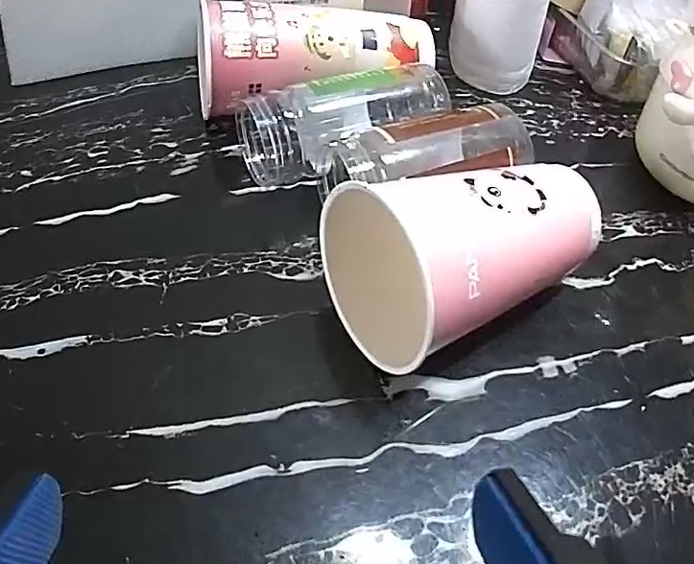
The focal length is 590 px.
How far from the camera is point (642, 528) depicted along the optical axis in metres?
0.247

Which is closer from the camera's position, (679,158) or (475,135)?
(475,135)

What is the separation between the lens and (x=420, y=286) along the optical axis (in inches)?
9.30

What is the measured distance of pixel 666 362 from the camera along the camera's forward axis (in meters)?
0.310

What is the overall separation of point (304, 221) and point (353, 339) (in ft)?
0.300

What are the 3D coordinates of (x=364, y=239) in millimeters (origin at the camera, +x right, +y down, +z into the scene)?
(8, -20, 270)

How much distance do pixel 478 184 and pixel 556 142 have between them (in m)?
0.201

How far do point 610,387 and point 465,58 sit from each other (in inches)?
11.59

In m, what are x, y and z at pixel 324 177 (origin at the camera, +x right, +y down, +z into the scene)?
(-0.013, -0.062, 0.351)

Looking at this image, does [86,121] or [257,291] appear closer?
[257,291]

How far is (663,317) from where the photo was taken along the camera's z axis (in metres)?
0.331

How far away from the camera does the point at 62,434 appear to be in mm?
254

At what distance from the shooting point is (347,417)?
10.82 inches

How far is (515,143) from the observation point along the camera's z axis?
33.4 cm

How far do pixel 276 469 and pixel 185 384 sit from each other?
63 mm

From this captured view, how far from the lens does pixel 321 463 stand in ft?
0.850

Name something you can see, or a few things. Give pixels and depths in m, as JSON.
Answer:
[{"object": "black marble table", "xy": [107, 419], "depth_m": 0.262}]

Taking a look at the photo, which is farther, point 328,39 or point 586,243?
point 328,39
